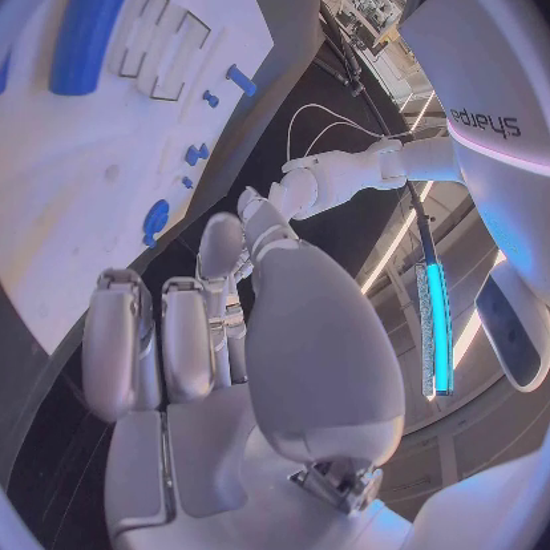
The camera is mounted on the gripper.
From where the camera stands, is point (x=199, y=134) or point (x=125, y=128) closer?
point (x=125, y=128)

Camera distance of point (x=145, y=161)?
~16.3 cm

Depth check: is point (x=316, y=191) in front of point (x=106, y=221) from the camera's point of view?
no

